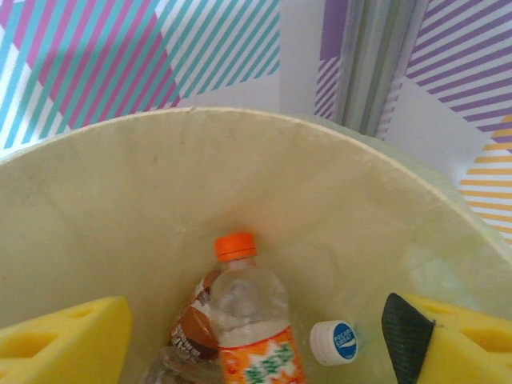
To end up at the orange-capped bottle at 247,320, should the bin at 160,177 be nudged left or right?
A) left
B) right
B

When the bin at 160,177 is moved to the blue-and-white cap at 334,342, is the motion up or down in the image?
A) up
B) down
B

Which side of the image would the blue-and-white cap at 334,342 move toward on its way to the orange-capped bottle at 247,320, the left or the right?
A) left
B) right
A

If the gripper has to get away from the orange-capped bottle at 247,320, which way should it move vertically in the image, down or up?
A) down
B) up
B

Is it true that advancing the gripper 20 centimeters would make its fingertips overshoot the orange-capped bottle at 247,320?
A) No
B) Yes
B

